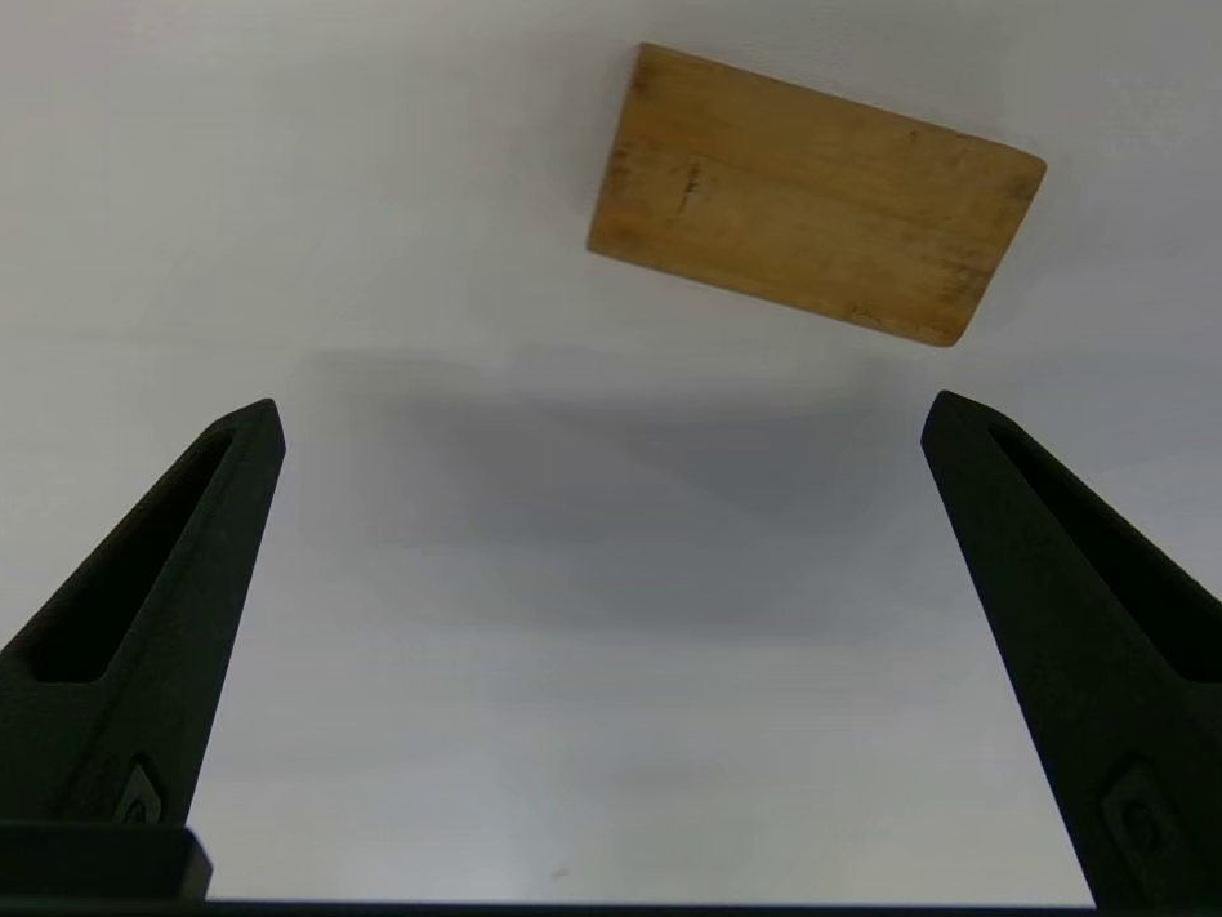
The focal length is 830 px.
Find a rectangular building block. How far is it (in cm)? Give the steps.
Location: (814, 195)
Edges: (612, 145), (1003, 257)
Size in pixels = √((1003 - 612)² + (257 - 145)²) = 407 px
Real size ≈ 6.6 cm
Distance = focal length × real size / size in pixels = 830 × 6.6 / 407 = 13.5 cm
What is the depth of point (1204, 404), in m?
0.16
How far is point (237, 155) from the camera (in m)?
0.15
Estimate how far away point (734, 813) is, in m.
0.21
